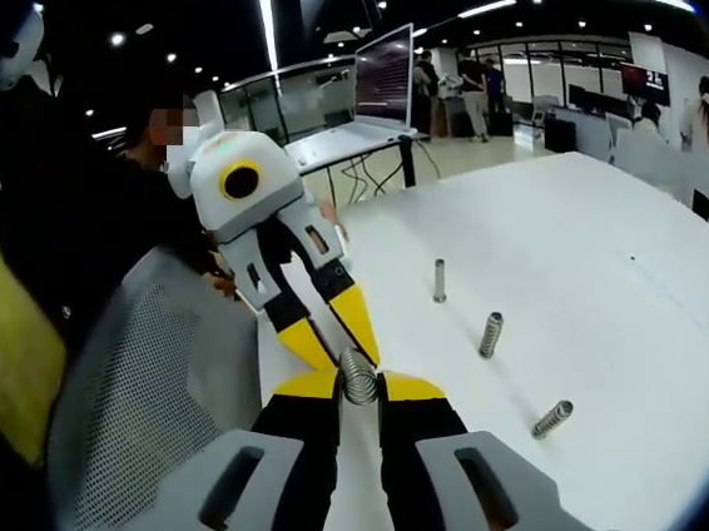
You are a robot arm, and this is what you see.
How far off is the bare pin near (441, 278) from whoever took this picture?
1: 293 millimetres
2: 450 millimetres
=> 1: 293 millimetres
checking depth order, pixel (411, 228) or pixel (248, 172) nearer the camera?
1: pixel (248, 172)
2: pixel (411, 228)
=> 1: pixel (248, 172)
Compare pixel (405, 307) with pixel (362, 79): which one is closer to the camera?
1: pixel (405, 307)
2: pixel (362, 79)
=> 1: pixel (405, 307)
